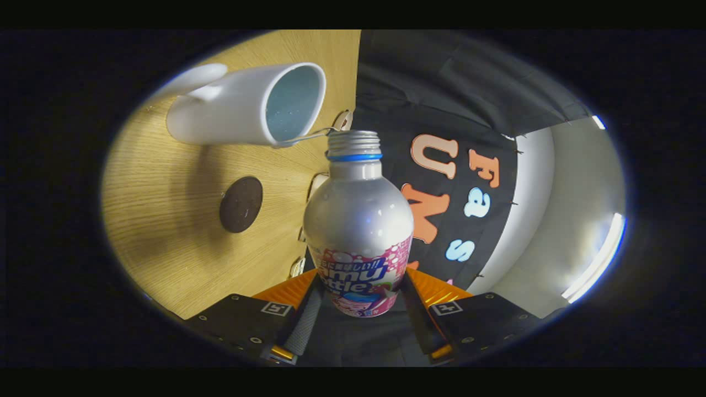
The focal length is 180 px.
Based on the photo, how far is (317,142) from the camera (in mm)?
471

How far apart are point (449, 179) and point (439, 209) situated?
178 millimetres

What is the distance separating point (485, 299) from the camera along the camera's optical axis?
6.9 centimetres

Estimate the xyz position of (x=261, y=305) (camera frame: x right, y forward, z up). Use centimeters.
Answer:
(-5.1, 7.1, -6.0)

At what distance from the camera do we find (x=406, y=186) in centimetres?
83.1

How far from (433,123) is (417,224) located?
0.585m

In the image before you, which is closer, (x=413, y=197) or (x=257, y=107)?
(x=257, y=107)

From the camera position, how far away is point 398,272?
0.109 metres

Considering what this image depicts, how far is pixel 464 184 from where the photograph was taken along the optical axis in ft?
2.629

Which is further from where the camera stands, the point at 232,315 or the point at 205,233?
the point at 205,233

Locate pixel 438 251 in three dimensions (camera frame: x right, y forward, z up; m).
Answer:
(0.431, 0.883, -0.281)

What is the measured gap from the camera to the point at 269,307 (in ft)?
0.230

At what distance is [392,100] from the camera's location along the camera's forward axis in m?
0.689

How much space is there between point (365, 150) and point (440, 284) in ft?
0.358

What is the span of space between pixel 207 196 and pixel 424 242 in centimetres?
92.3

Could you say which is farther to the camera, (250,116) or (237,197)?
(237,197)

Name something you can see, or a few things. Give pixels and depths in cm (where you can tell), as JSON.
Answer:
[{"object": "dark round coaster", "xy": [240, 204], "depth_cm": 21.5}, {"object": "silver bottle", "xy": [357, 220], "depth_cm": 8.7}, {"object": "pale wall", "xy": [568, 209]}, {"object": "wooden table", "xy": [165, 220]}, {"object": "white mug", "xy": [249, 105]}]

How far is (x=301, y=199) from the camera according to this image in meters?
0.511
